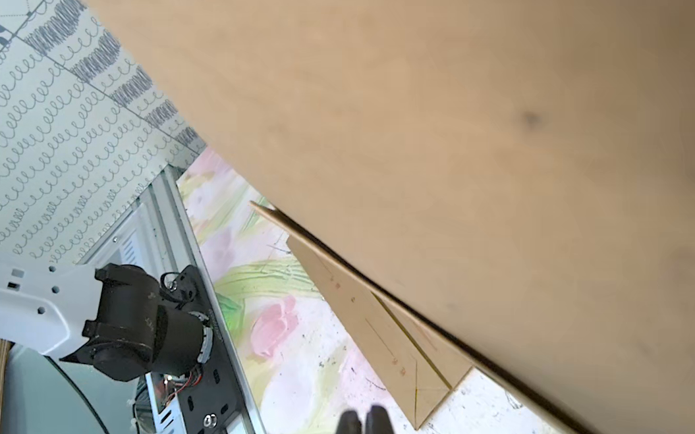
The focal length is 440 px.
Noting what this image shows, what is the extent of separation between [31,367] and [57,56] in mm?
442

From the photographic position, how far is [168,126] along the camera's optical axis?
683 millimetres

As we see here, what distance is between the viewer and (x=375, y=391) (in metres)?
0.395

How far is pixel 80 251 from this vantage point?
2.441 ft

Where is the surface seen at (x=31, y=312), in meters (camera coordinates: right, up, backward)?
(-0.248, -0.068, -0.360)

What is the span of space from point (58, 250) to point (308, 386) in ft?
1.714

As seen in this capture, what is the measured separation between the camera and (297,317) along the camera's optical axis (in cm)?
47.1

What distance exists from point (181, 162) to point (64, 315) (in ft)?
1.264

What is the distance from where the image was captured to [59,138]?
617 mm

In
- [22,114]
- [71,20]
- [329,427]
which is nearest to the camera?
[329,427]

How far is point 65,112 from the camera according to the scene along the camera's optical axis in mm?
599

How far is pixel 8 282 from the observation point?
35.2 cm

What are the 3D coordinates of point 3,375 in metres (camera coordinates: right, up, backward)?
(-0.539, -0.229, -0.728)

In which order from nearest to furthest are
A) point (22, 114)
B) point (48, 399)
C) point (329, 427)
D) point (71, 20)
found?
point (329, 427) → point (71, 20) → point (22, 114) → point (48, 399)

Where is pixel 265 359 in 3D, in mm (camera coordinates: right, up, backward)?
(-85, -136, -474)

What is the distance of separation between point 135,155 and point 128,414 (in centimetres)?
34.4

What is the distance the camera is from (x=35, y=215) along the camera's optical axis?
2.196ft

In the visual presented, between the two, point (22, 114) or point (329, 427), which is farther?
point (22, 114)

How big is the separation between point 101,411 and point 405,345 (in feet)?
1.361

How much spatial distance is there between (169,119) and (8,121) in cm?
19.6

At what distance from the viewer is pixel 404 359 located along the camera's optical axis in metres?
0.385

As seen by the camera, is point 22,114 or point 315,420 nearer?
point 315,420

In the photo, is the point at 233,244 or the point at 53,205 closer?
the point at 233,244
